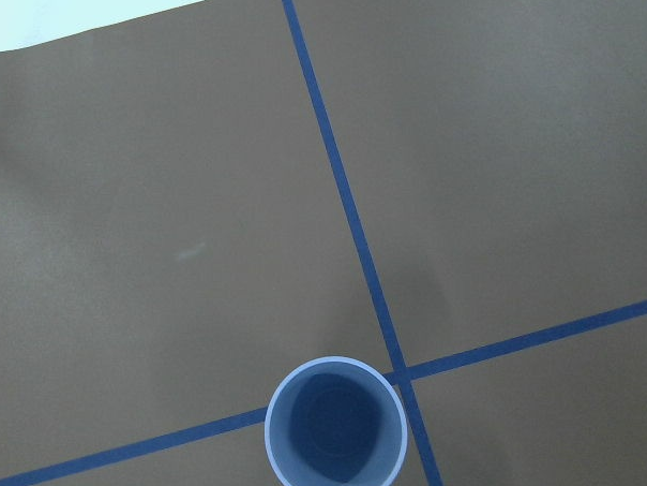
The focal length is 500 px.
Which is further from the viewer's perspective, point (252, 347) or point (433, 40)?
point (433, 40)

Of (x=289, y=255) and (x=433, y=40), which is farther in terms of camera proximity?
(x=433, y=40)

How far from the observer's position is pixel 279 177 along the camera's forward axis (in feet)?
1.454

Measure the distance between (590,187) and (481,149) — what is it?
0.314 feet

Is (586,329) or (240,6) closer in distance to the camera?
(586,329)

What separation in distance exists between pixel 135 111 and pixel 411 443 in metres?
0.381

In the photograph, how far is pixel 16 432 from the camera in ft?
1.280

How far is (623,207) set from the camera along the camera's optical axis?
42.0 centimetres

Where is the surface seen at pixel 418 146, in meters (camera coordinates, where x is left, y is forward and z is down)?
(-0.084, 0.445, -0.086)

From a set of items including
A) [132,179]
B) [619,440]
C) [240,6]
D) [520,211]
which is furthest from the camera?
[240,6]

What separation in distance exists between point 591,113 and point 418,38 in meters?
0.172

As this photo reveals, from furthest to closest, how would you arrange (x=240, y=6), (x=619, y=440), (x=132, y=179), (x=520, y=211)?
(x=240, y=6), (x=132, y=179), (x=520, y=211), (x=619, y=440)

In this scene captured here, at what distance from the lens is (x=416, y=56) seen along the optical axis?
0.473 metres

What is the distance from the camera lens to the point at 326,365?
301 mm

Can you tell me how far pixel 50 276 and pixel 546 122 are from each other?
456 millimetres

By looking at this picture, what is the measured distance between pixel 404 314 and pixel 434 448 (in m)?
0.102

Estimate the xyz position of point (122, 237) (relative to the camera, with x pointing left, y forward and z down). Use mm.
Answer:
(176, 434, -5)

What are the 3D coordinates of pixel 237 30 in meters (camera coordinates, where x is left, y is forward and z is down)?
(0.085, 0.492, -0.210)

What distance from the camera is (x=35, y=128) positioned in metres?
0.471

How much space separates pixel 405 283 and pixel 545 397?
0.442 ft

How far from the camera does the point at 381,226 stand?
1.394ft

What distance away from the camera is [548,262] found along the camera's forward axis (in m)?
0.409

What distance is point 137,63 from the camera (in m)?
0.486
